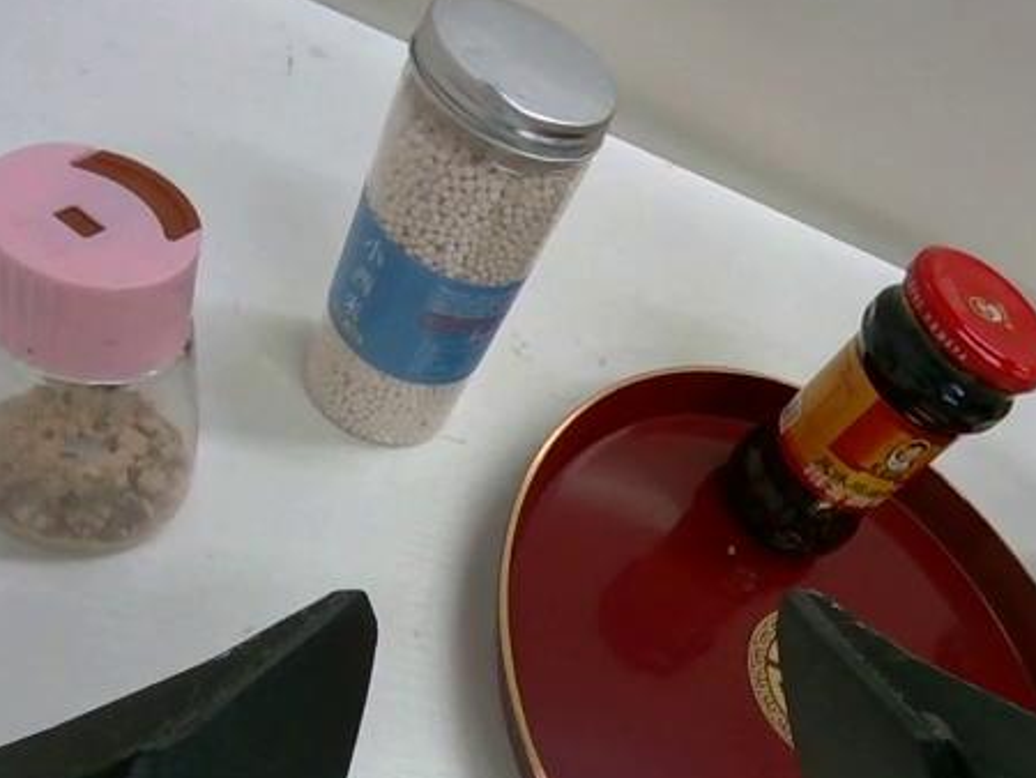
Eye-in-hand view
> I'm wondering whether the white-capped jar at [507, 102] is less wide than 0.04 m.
no
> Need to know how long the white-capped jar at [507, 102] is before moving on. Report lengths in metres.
0.154 m
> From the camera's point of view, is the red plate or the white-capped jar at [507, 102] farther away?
the red plate
